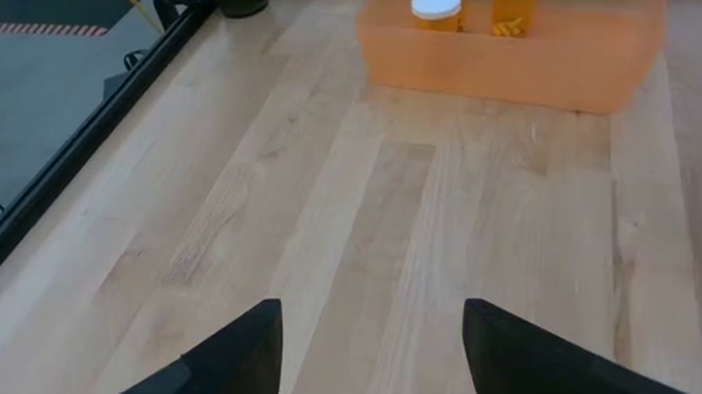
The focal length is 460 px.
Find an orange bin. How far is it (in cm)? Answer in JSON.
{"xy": [575, 66], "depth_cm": 36.9}
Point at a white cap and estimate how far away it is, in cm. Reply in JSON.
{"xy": [435, 2], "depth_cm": 42.2}
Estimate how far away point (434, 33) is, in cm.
39.3
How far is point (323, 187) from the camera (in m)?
0.401
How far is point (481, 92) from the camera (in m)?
0.425
